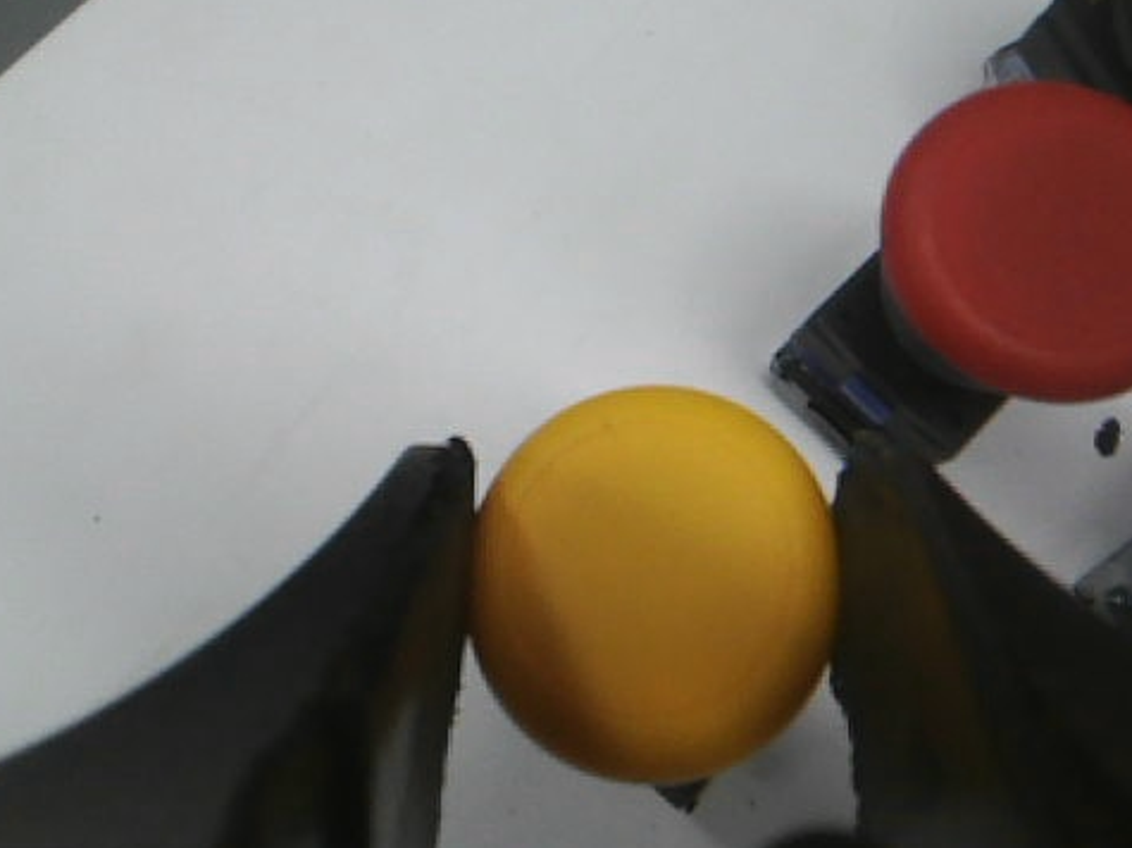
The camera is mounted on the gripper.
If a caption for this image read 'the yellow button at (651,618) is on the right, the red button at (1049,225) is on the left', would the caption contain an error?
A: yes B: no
A

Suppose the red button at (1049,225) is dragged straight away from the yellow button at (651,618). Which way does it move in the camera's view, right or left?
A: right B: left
A

